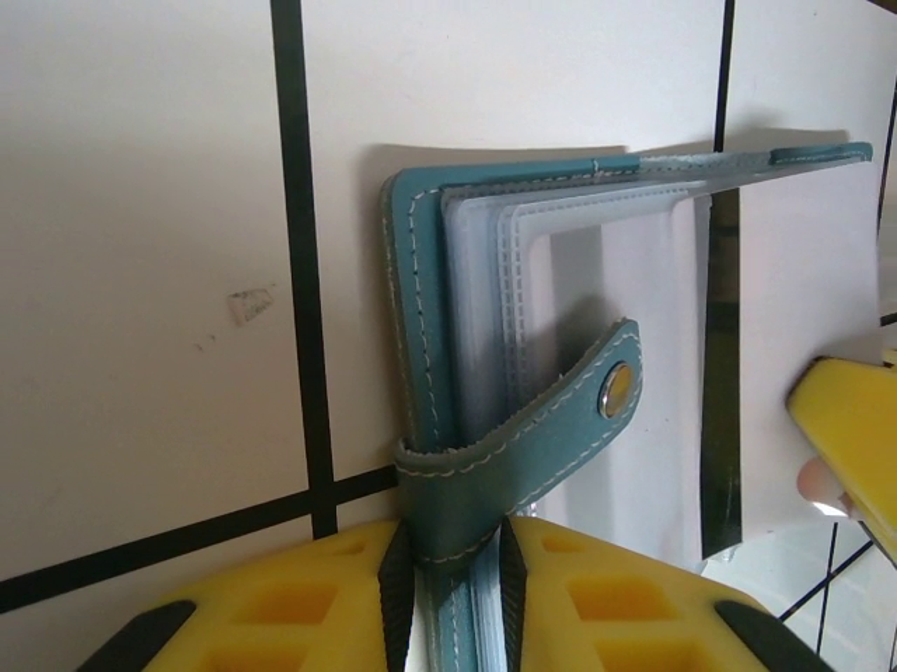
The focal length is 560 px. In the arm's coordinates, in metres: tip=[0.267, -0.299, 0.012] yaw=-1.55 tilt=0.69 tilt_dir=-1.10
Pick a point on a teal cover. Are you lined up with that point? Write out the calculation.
Teal cover: pixel (421, 282)
Spot straight below the gripper: (454, 540)
Offset right in the image ≈ -0.008 m
Offset up in the image ≈ 0.044 m
Image right, in the arm's axes = (cos(yaw), sin(yaw)) = (cos(-1.55), sin(-1.55)) = (0.021, -1.000)
Image up, in the arm's axes = (-sin(yaw), cos(yaw)) = (1.000, 0.021)
Move = offset right × image right + offset up × image up = -0.008 × (0.021, -1.000) + 0.044 × (1.000, 0.021) = (0.044, 0.009) m
New position = tip + move = (0.267, -0.299) + (0.044, 0.009) = (0.311, -0.290) m
Length of the move = √(0.044² + 0.009²) = 0.045 m
Lined up (within 0.02 m)? 0.045 ≥ 0.02, so no
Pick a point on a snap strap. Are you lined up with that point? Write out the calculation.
Snap strap: pixel (614, 388)
Spot straight below the gripper: (454, 540)
Offset right in the image ≈ 0.021 m
Offset up in the image ≈ 0.026 m
Image right, in the arm's axes = (cos(yaw), sin(yaw)) = (cos(-1.55), sin(-1.55)) = (0.021, -1.000)
Image up, in the arm's axes = (-sin(yaw), cos(yaw)) = (1.000, 0.021)
Move = offset right × image right + offset up × image up = 0.021 × (0.021, -1.000) + 0.026 × (1.000, 0.021) = (0.026, -0.020) m
New position = tip + move = (0.267, -0.299) + (0.026, -0.020) = (0.293, -0.319) m
Length of the move = √(0.026² + (-0.020)²) = 0.033 m
Lined up (within 0.02 m)? 0.033 ≥ 0.02, so no
